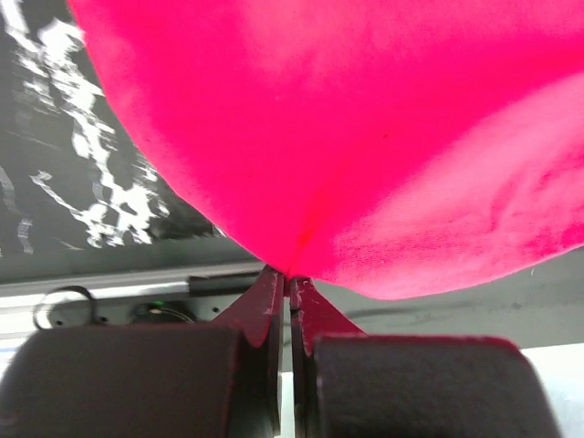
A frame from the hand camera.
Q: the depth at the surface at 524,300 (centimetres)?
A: That's 32.9 centimetres.
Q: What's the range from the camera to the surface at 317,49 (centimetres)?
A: The camera is 19.4 centimetres from the surface at 317,49.
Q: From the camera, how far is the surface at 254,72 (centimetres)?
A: That's 19.5 centimetres.
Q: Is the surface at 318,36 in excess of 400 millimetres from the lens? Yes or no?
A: No
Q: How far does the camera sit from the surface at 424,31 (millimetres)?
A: About 186 millimetres from the camera.
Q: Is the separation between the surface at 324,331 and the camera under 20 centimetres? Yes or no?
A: Yes
